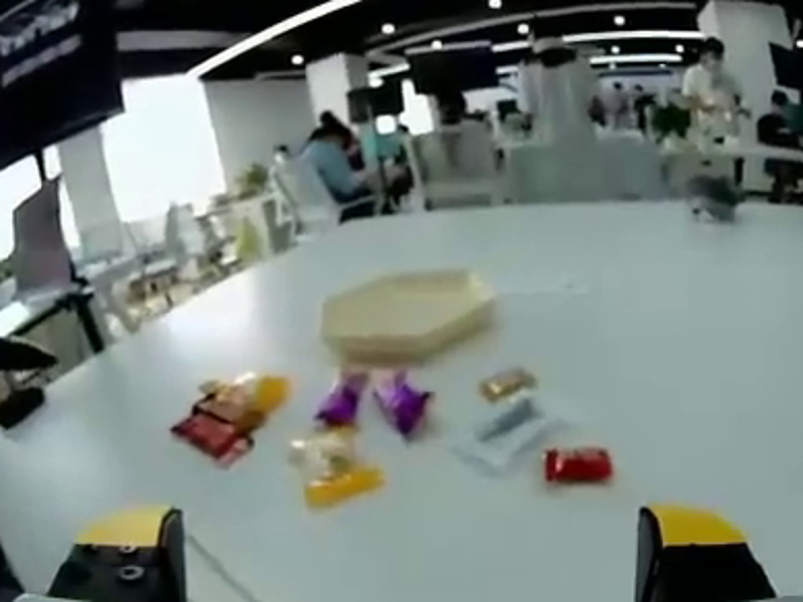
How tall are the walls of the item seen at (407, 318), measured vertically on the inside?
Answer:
~2.6 cm
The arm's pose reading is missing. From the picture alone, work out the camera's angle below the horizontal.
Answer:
~20°
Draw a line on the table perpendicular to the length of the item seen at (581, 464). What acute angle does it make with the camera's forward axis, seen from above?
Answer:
~12°
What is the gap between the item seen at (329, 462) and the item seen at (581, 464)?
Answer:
~10.8 cm
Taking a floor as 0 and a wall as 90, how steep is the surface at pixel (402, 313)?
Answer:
~3°
